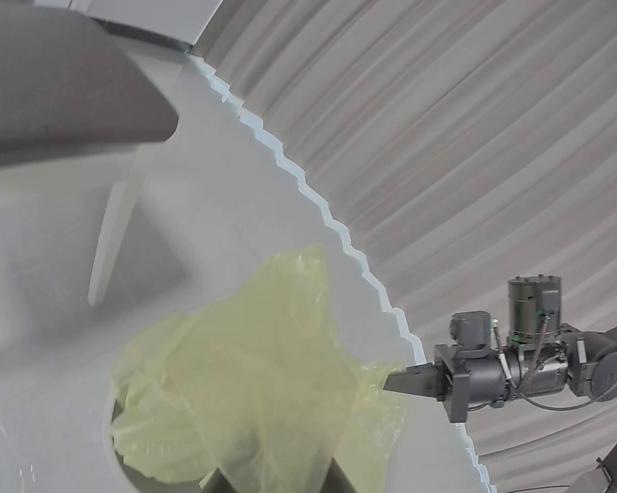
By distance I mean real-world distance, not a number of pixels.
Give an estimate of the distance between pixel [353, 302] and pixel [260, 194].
~63.1 centimetres

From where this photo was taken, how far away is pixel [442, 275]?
~127.5 centimetres

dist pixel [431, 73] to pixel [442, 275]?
~96.8 centimetres

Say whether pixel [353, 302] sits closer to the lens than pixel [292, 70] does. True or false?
True

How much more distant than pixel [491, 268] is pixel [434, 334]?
~18.9 centimetres

